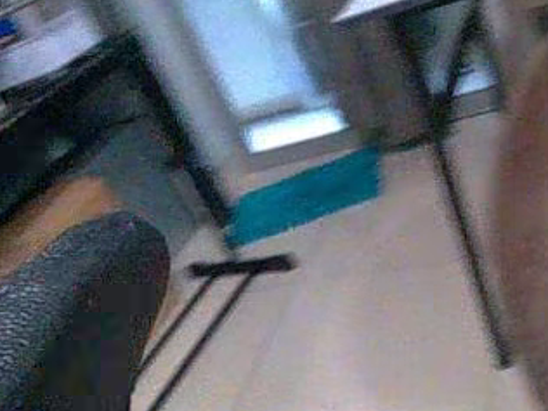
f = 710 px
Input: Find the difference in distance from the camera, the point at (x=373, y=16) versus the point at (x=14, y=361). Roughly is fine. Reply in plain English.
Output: The camera's distance to the point at (x=373, y=16) is greater than its distance to the point at (x=14, y=361) by 0.87 m.
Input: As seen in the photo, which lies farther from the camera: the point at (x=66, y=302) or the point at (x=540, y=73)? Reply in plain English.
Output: Of the point at (x=66, y=302) and the point at (x=540, y=73), the one farther from the camera is the point at (x=540, y=73).
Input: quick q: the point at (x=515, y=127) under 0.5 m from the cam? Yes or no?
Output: No
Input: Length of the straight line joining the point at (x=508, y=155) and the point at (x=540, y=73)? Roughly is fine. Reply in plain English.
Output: The straight-line distance between the point at (x=508, y=155) and the point at (x=540, y=73) is 0.10 m.
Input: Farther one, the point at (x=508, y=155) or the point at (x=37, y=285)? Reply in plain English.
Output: Between the point at (x=508, y=155) and the point at (x=37, y=285), the more distant from the lens is the point at (x=508, y=155).
